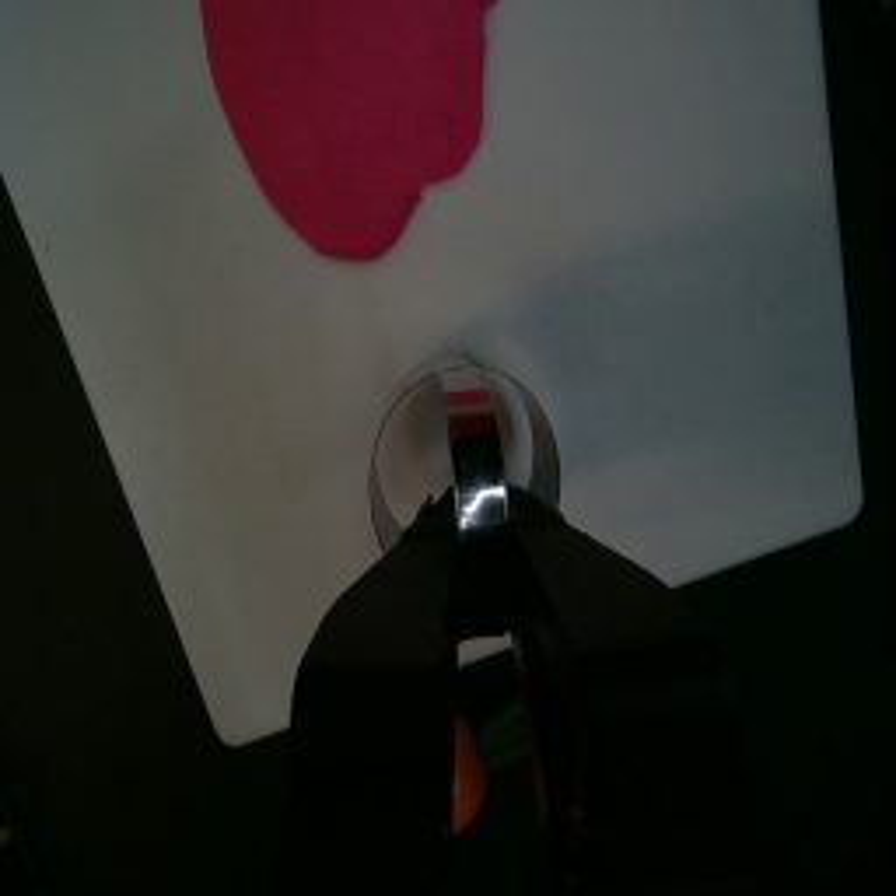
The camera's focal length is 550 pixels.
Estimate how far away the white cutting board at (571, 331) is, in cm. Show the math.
Physical size ~ 28.9 cm
Edges: (80, 376), (840, 307)
Apparent size = sqrt((840 - 80)**2 + (376 - 307)**2) = 763 px
Depth = focal length * physical size / apparent size = 550 * 28.9 / 763 = 20.8 cm
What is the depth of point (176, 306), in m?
0.20
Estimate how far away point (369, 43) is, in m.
0.18
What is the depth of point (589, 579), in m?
0.09
